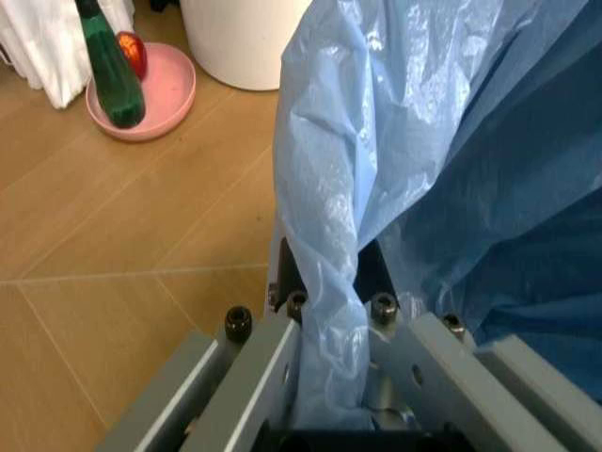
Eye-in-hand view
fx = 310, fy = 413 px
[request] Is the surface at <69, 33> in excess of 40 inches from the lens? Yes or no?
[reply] no
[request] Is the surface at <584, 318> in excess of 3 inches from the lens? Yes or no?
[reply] yes
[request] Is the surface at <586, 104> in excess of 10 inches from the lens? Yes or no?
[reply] no
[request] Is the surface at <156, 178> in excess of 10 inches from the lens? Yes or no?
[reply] yes
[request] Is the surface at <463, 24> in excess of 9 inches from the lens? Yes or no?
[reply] no
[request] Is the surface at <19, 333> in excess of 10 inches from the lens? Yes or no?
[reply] yes
